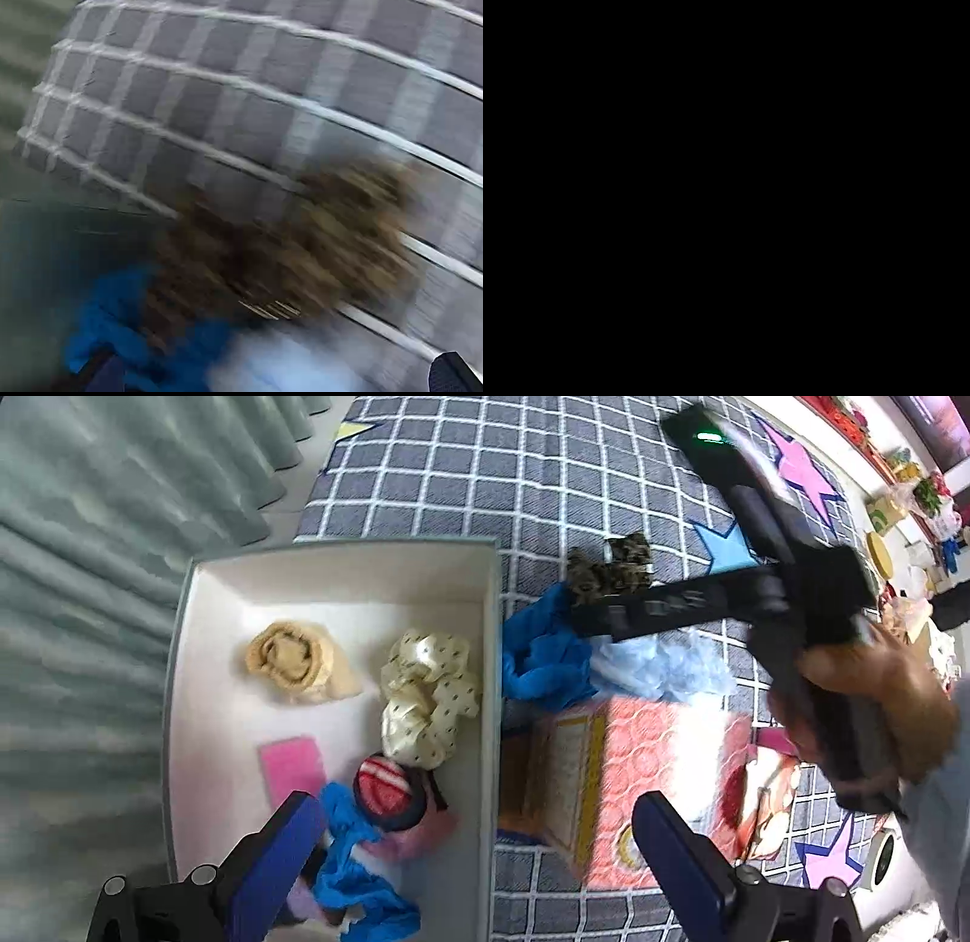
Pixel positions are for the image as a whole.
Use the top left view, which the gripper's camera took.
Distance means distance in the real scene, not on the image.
the point at (314, 9) / the point at (211, 137) distance - 3.4 in
range to the point at (314, 9) - 6.9 in
sensor-to-point at (474, 128) distance - 5.4 in
depth reading for the point at (445, 318) - 5.3 in
camera distance the point at (115, 17) minus the point at (295, 157) - 2.6 in
closer one (the point at (211, 137), the point at (82, 380)) - the point at (82, 380)
Euclidean distance the point at (295, 157) to the point at (82, 380) - 5.1 in
line length the point at (474, 128) to the point at (445, 318) - 3.3 in
